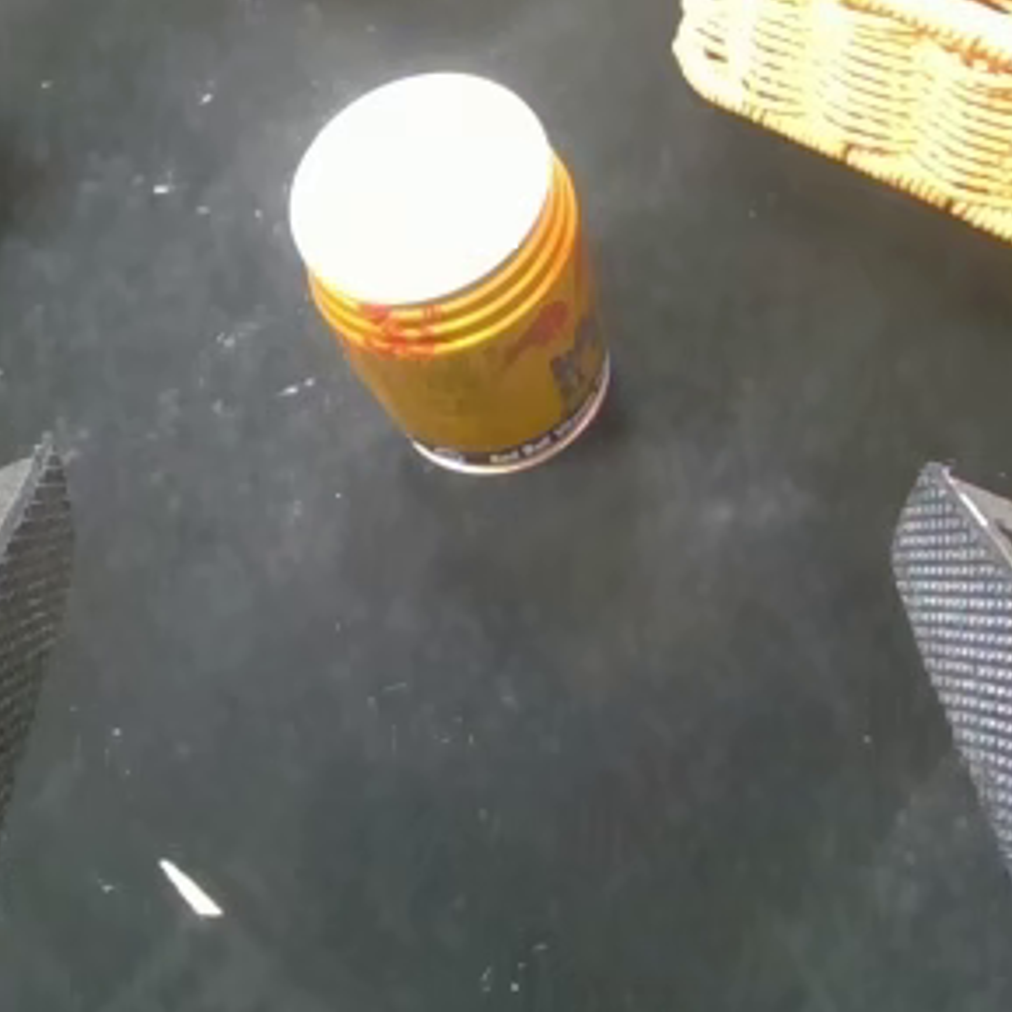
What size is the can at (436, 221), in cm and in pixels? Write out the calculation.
Actual size ≈ 10.3 cm
Endpoints: (397, 82), (507, 469)
Apparent size = √((507 − 397)² + (469 − 82)²) = 402 px
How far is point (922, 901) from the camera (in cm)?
25.8
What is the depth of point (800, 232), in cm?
31.9
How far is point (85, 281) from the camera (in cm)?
39.0
